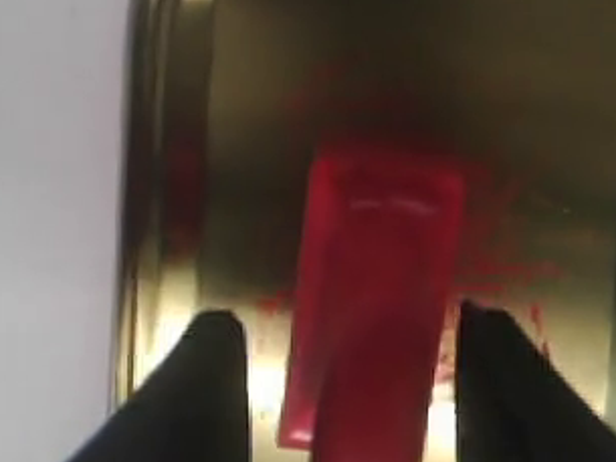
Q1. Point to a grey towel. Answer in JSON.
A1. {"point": null}

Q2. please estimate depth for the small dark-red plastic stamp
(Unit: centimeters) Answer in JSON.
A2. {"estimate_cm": 12.8}

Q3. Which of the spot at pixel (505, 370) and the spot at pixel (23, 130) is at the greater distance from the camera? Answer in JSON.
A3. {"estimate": "spot at pixel (23, 130)"}

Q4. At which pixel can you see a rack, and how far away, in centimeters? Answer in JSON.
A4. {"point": null, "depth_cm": null}

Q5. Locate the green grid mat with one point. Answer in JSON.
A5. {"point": null}

